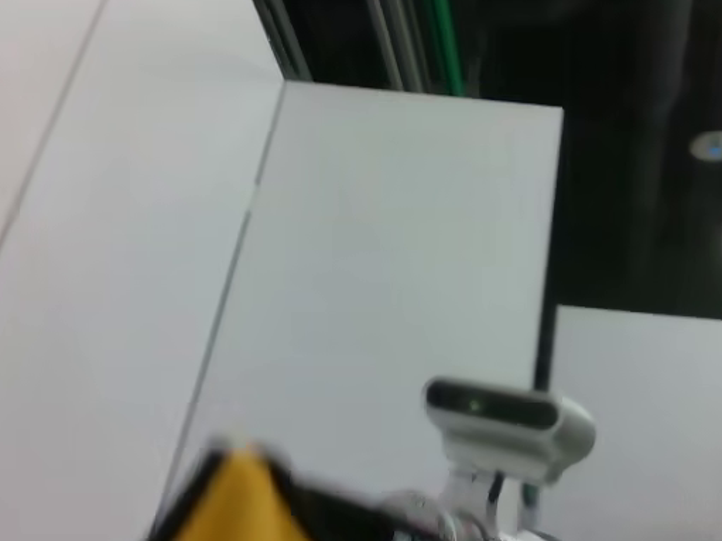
- camera distance the spot at (704, 521) minus the spot at (335, 219): 261 mm
- distance from camera to the spot at (146, 226): 888 mm
- foreground pick, the spot at (589, 327) vs the spot at (168, 331): the spot at (168, 331)
- the spot at (249, 425) distance from lens: 961 mm
- lens-to-spot at (599, 520) distance: 1391 mm
